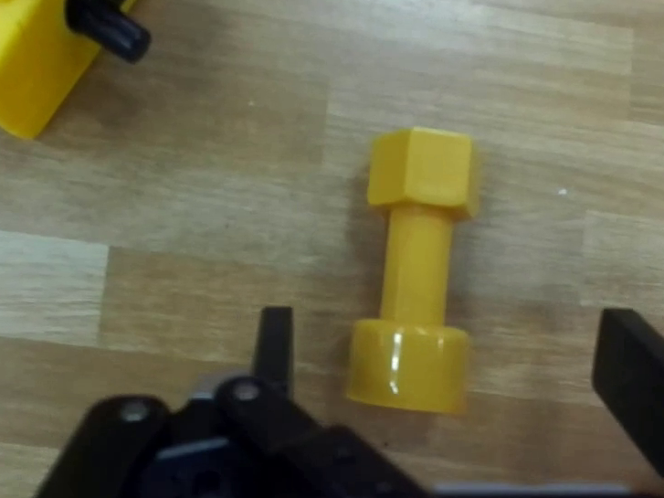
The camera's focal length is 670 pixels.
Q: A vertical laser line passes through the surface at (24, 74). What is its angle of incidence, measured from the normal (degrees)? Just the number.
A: 90
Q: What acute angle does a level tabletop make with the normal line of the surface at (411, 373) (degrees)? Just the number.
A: 78
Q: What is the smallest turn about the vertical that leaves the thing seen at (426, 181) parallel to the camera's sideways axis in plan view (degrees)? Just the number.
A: 83
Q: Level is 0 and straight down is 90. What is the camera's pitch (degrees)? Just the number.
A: 83
